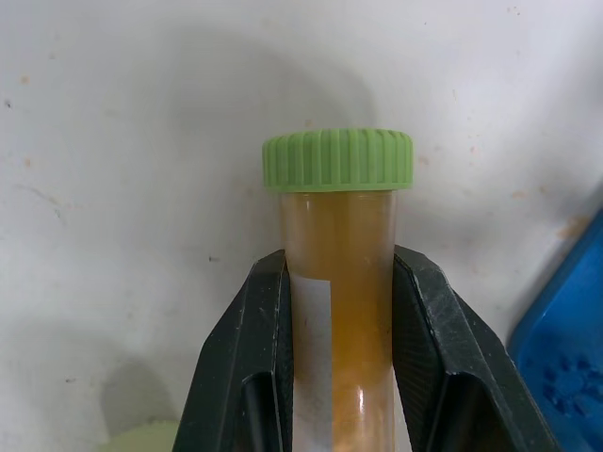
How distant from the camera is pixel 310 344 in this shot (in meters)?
0.080

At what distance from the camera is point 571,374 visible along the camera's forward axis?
10.8 cm

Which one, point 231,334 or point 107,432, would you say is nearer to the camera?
point 231,334

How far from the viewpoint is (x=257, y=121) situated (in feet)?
0.320

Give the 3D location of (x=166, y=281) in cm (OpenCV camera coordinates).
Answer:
(-3.8, 1.5, 10.5)

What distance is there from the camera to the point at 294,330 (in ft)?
0.269

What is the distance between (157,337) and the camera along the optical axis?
0.107m

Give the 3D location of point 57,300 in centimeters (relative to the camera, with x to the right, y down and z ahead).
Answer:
(-7.1, 2.1, 10.6)

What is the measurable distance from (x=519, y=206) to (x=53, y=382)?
146 millimetres

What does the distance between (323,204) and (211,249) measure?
4.3cm

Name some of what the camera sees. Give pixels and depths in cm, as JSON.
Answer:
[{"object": "green cap", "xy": [338, 162], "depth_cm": 7.0}]

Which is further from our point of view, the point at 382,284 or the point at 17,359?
the point at 17,359

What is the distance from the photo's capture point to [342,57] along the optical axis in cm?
9.6

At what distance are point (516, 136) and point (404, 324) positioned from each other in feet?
0.212

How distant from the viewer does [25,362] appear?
0.109m

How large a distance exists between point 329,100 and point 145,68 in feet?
0.159

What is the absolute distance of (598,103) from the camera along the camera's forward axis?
10.0 cm
